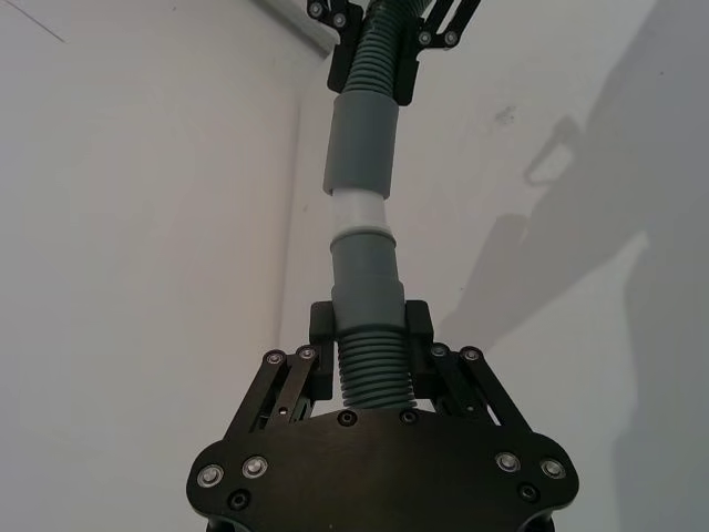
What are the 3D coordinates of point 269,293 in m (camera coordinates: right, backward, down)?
(-0.105, -0.547, 0.031)

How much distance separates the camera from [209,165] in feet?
1.849

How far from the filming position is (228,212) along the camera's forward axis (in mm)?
555

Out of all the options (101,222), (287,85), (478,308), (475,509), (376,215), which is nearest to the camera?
(475,509)

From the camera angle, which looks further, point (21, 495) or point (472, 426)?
point (21, 495)

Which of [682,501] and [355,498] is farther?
[682,501]

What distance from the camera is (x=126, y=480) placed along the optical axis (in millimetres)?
349

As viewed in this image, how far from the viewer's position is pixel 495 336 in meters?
0.268

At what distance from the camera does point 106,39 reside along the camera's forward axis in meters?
0.520

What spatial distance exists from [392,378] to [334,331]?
0.95 inches

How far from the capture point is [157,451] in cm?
37.5

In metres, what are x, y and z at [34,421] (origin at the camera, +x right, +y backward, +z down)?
(-0.239, -0.323, 0.115)

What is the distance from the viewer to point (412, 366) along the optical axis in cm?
13.6

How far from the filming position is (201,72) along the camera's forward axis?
24.39 inches

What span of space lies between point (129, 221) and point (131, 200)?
0.091 feet

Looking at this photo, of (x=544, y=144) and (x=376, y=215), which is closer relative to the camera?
(x=376, y=215)

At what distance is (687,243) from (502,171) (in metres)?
0.154

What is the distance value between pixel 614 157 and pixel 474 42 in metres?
0.282

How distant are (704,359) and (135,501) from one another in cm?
39.4

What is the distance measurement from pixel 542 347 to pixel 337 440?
7.23 inches

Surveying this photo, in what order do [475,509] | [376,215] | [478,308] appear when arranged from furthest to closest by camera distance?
[478,308] → [376,215] → [475,509]

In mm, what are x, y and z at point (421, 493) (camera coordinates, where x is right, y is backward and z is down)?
(13, -85, 44)

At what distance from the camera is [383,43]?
158 millimetres
